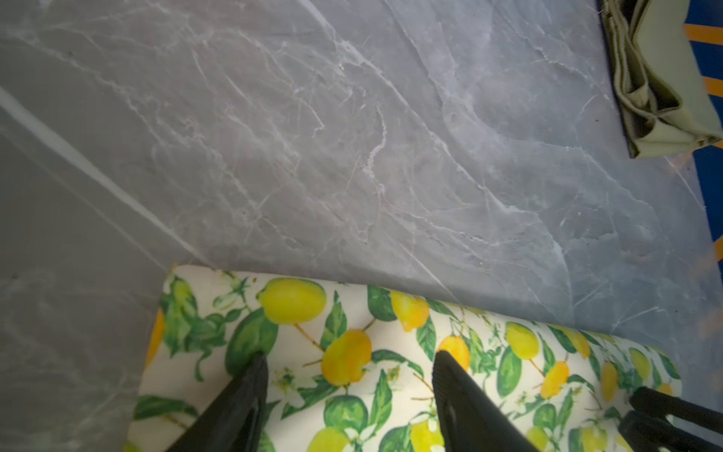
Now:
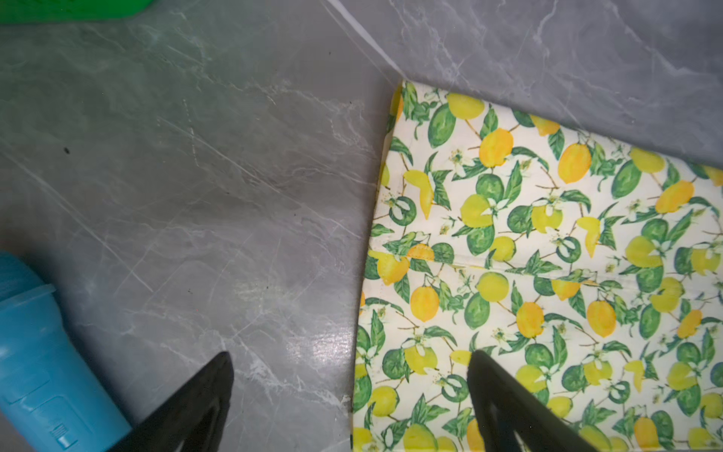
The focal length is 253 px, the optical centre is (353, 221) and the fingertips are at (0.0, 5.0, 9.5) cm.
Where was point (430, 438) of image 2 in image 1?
out of view
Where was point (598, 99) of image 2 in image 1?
[444, 241]
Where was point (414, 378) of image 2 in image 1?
out of view
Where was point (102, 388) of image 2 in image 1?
out of view
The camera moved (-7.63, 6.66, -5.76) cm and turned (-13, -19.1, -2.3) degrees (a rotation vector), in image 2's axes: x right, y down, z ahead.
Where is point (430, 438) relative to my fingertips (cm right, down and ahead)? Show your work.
In image 1: out of view, so can't triangulate
Depth ≈ 18.9 cm
Right of the camera ≈ 5.7 cm
Down from the camera ≈ 15.1 cm
From the fingertips = (right, down, depth) - fingertips = (5.7, 15.1, 18.9) - (0.0, 5.0, 9.5) = (5.7, 10.1, 9.4) cm
Would closing now pinch that exact spot? no
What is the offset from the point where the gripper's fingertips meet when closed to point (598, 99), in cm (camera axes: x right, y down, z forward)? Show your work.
In image 1: (444, 241)
Lens distortion: small, but non-square pixels can throw off triangulation
Depth ≈ 18.8 cm
Right of the camera ≈ 18.2 cm
Down from the camera ≈ -8.5 cm
From the fingertips = (right, down, depth) - fingertips = (18.2, -8.5, 18.8) - (0.0, 5.0, 9.5) = (18.2, -13.5, 9.3) cm
Would closing now pinch that exact spot? no
